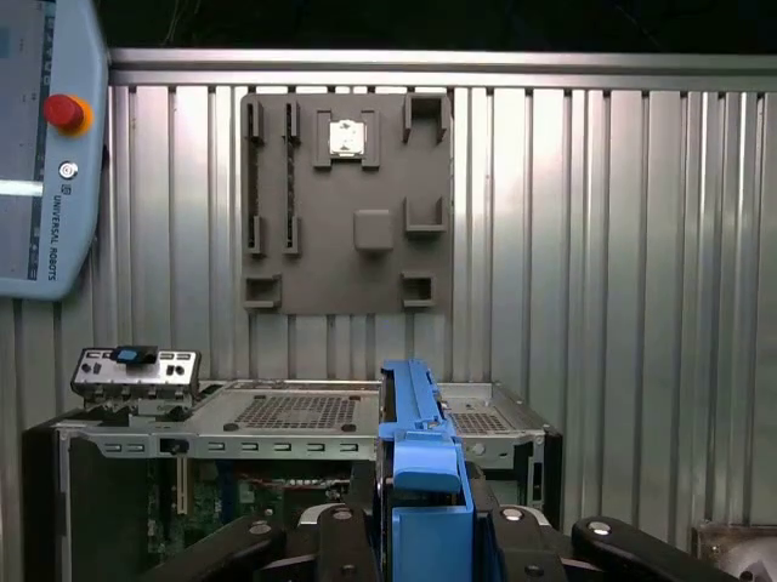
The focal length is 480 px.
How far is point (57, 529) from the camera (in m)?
0.32
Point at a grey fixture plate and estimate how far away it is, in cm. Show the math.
Pixel: (347, 200)
Edges: (347, 93), (347, 313)
Size in the image = 313 − 93 = 220 px
Physical size ≈ 21.6 cm
Depth = focal length × physical size ÷ size in the image = 480 × 21.6 ÷ 220 = 47.1 cm
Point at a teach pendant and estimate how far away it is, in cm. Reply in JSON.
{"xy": [35, 146], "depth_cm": 44.2}
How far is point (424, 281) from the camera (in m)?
0.46
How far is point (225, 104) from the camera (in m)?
0.48
